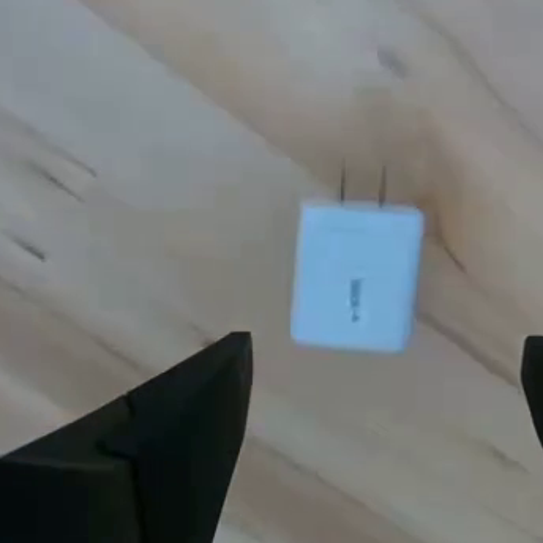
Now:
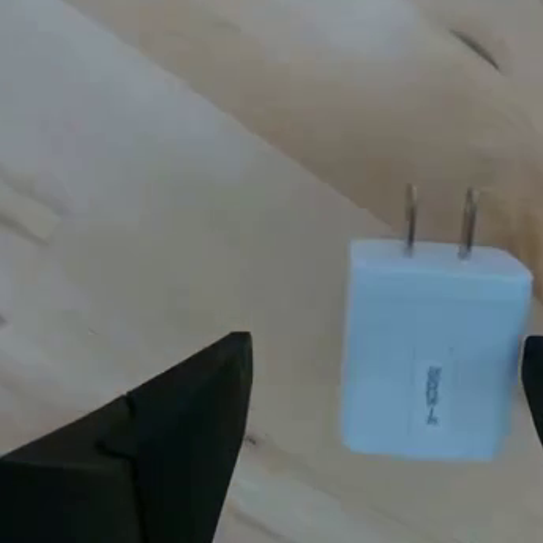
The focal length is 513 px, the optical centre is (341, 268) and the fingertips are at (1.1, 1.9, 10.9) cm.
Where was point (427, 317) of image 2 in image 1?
[352, 244]
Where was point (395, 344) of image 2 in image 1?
[330, 263]
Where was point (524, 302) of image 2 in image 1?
[419, 236]
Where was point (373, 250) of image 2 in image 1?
[316, 201]
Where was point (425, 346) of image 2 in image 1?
[352, 265]
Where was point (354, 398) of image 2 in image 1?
[302, 303]
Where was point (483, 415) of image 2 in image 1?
[393, 315]
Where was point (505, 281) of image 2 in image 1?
[404, 219]
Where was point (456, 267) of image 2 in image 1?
[374, 213]
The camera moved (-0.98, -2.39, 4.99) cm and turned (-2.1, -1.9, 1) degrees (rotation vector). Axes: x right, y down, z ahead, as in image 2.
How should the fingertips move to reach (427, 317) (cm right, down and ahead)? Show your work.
Match in image 1: (352, 244)
Lens distortion: small
Corrected for the turn = (352, 244) rotated by (2.1, 1.9, -1) degrees = (368, 225)
Parallax in y = 225 - 317 = -92 px
Pixels from centre = 225 - 268 = -43 px
Depth = (focal length * move down - pixels from centre * move ahead) / parallax = (513 * (-2.39) - (-43) * 4.99) / (-92) = (-1226.07 - (-214.57)) / (-92) = -1011.5 / (-92) = 11.0 cm
Right of the camera = (x - centre x) * depth / focal length = (427 - 341) * 11.0 / 513 = 1.8 cm
Down from the camera = (y - centre y) * depth / focal length = (317 - 268) * 11.0 / 513 = 1.1 cm
Offset = (right, down, depth) - fingertips = (1.8, 1.1, 11.0) - (1.1, 1.9, 10.9) = (0.7, -0.8, 0.1) cm
Between the fingers? yes
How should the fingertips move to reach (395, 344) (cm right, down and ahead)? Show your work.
Match in image 1: (330, 263)
Lens distortion: small
Corrected for the turn = (330, 263) rotated by (2.1, 1.9, -1) degrees = (347, 244)
Parallax in y = 244 - 344 = -100 px
Pixels from centre = 244 - 268 = -24 px
Depth = (focal length * move down - pixels from centre * move ahead) / parallax = (513 * (-2.39) - (-24) * 4.99) / (-100) = (-1226.07 - (-119.76)) / (-100) = -1106.31 / (-100) = 11.1 cm
Right of the camera = (x - centre x) * depth / focal length = (395 - 341) * 11.1 / 513 = 1.2 cm
Down from the camera = (y - centre y) * depth / focal length = (344 - 268) * 11.1 / 513 = 1.6 cm
Offset = (right, down, depth) - fingertips = (1.2, 1.6, 11.1) - (1.1, 1.9, 10.9) = (0.1, -0.3, 0.2) cm
Between the fingers? yes
